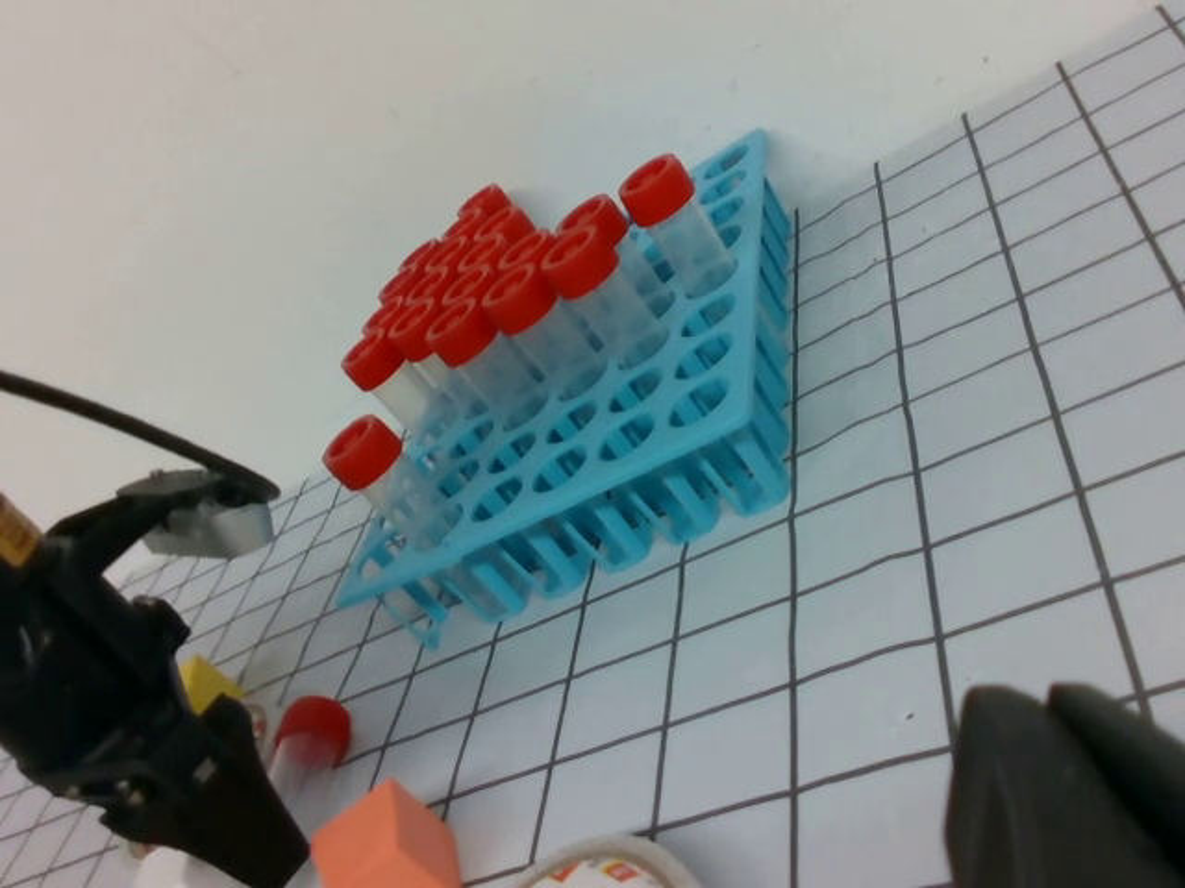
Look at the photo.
(1) will need to grip the test tube located at <660, 202>, how wide is it
In centimeters, please.
Solution: Approx. 2.2 cm.
(2) Looking at this picture, how long is the test tube located at <660, 202>, in centimeters?
Solution: Approx. 5.7 cm.
(3) How far is the test tube located at <660, 202> from me, looking through this camera, in centimeters?
Solution: Approx. 44.3 cm.
